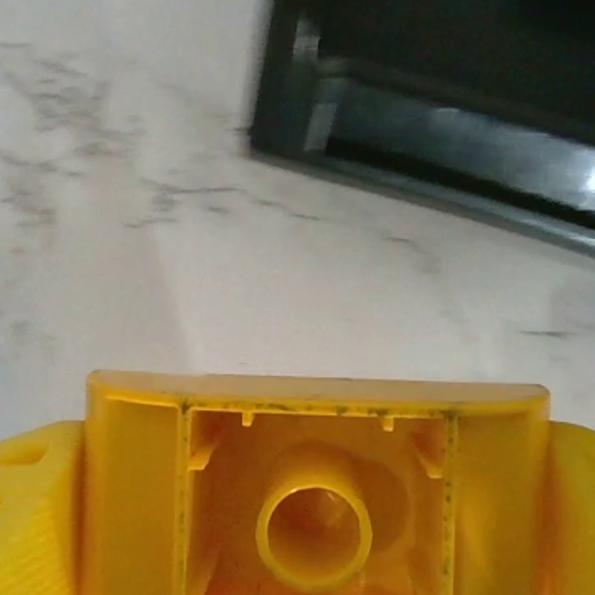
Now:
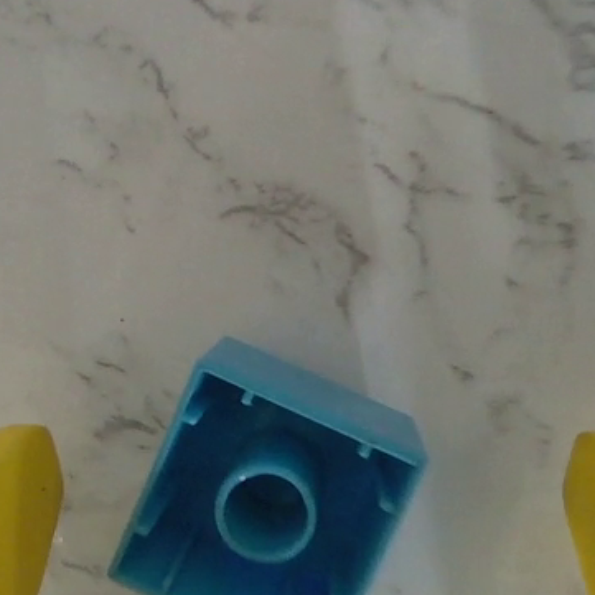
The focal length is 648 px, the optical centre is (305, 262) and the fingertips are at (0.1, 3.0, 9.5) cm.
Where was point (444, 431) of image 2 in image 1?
out of view
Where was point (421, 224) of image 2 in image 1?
out of view
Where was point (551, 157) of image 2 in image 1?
[32, 172]
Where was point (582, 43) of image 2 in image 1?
[43, 104]
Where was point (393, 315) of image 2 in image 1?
out of view
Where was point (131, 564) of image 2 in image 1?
out of view
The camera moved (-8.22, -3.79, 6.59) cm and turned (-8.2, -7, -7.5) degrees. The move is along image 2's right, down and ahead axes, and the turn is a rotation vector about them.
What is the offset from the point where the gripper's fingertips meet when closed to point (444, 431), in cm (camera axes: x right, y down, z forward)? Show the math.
In image 1: out of view, so can't triangulate
Depth: about 10.3 cm
Right of the camera = (x - centre x) * depth / focal length = (444 - 305) * 10.3 / 648 = 2.2 cm
Down from the camera = (y - centre y) * depth / focal length = (431 - 262) * 10.3 / 648 = 2.7 cm
Offset = (right, down, depth) - fingertips = (2.2, 2.7, 10.3) - (0.1, 3.0, 9.5) = (2.1, -0.3, 0.8) cm
Would the fingertips close on that exact spot? maybe
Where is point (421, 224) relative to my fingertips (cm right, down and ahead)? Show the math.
In image 1: out of view, so can't triangulate
Depth: about 10.1 cm
Right of the camera = (x - centre x) * depth / focal length = (421 - 305) * 10.1 / 648 = 1.8 cm
Down from the camera = (y - centre y) * depth / focal length = (224 - 262) * 10.1 / 648 = -0.6 cm
Offset = (right, down, depth) - fingertips = (1.8, -0.6, 10.1) - (0.1, 3.0, 9.5) = (1.7, -3.6, 0.6) cm
Would the fingertips close on that exact spot? no
